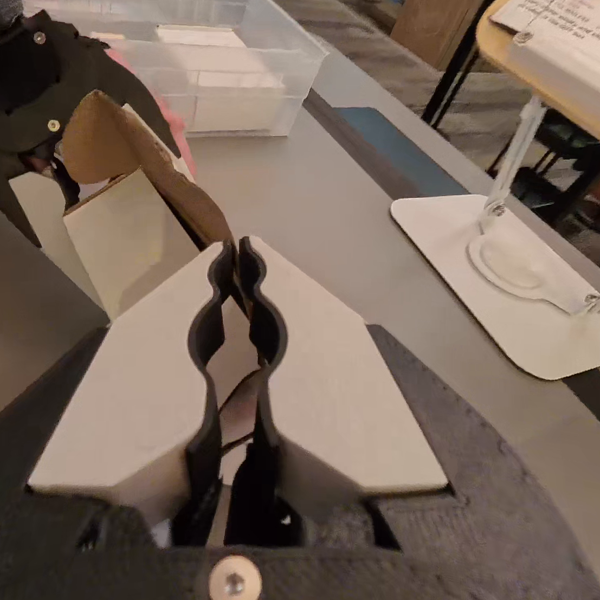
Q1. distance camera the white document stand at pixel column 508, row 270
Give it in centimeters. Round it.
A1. about 45 centimetres

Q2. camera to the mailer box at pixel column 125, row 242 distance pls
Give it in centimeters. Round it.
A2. about 20 centimetres

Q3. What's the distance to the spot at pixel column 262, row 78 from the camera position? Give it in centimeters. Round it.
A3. about 44 centimetres

